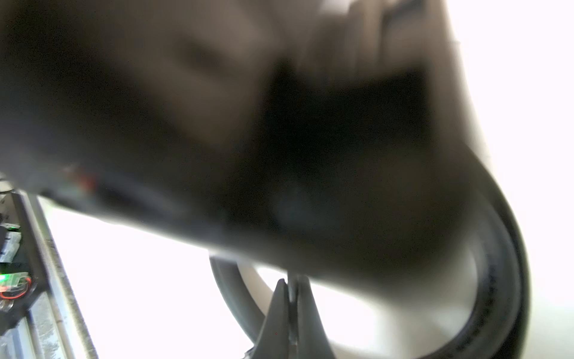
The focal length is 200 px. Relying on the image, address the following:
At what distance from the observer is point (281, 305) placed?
75mm

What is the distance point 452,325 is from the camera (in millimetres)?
130

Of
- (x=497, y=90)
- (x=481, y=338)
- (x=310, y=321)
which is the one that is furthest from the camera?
(x=497, y=90)

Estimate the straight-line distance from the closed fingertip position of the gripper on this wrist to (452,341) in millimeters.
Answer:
118

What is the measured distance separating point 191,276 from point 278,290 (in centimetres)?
14.0

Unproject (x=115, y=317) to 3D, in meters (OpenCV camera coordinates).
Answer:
(-0.167, 0.126, 0.194)

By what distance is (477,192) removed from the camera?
14.6 centimetres

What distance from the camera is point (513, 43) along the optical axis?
181 mm

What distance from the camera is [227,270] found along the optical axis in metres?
0.18

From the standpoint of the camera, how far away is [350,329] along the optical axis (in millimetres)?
141

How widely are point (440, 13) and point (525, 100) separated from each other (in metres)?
0.11

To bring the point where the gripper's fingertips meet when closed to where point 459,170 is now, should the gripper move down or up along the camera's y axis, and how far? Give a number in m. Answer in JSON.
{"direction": "up", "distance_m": 0.056}

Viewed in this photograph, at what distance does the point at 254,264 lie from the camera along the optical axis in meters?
0.17

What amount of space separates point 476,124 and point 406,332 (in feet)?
0.53

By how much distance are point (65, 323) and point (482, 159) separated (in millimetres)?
416

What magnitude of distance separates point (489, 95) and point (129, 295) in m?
0.37

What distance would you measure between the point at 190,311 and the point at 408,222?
0.637 ft

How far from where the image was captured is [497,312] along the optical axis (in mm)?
123

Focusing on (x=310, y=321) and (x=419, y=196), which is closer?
(x=310, y=321)

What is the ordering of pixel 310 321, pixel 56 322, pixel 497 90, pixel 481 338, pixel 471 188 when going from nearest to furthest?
pixel 310 321 < pixel 481 338 < pixel 471 188 < pixel 497 90 < pixel 56 322

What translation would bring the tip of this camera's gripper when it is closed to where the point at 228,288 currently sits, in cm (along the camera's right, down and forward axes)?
(-5.1, 3.7, 7.4)

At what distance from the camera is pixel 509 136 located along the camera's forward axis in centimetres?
15.5

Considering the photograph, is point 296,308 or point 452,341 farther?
point 452,341

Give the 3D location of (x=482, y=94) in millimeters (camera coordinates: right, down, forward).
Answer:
(167, -66, 173)

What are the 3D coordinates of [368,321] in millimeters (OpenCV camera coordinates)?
(56, 94, 140)

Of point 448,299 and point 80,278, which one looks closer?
point 448,299

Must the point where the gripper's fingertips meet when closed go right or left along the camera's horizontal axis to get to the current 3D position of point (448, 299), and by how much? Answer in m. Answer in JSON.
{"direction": "right", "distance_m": 0.106}
